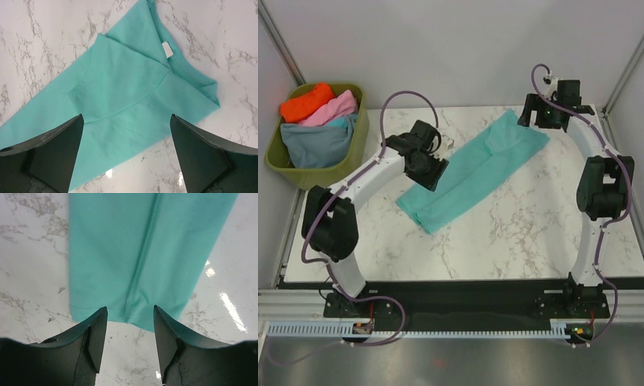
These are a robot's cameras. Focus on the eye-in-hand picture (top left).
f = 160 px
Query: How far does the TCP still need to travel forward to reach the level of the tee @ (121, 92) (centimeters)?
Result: 10.5 centimeters
